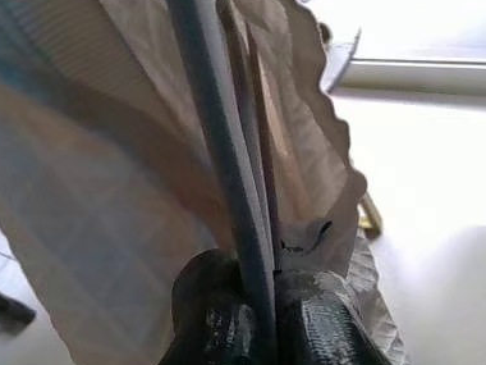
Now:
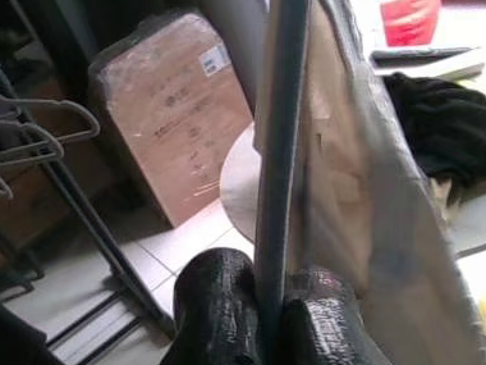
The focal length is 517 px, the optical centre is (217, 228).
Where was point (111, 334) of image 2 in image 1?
out of view
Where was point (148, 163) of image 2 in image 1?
out of view
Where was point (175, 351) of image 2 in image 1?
on the gripper
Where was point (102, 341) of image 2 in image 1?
out of view
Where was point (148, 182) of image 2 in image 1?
out of view
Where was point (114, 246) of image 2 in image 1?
out of view
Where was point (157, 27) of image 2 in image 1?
out of view
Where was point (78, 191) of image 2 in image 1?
out of view
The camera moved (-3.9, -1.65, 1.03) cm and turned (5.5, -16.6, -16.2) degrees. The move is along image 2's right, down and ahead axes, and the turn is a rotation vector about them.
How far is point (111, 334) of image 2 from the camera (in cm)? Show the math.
In image 1: out of view, so can't triangulate
Estimated depth ≈ 124.9 cm
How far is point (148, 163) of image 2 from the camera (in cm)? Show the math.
In image 1: out of view, so can't triangulate
Estimated depth ≈ 136.8 cm
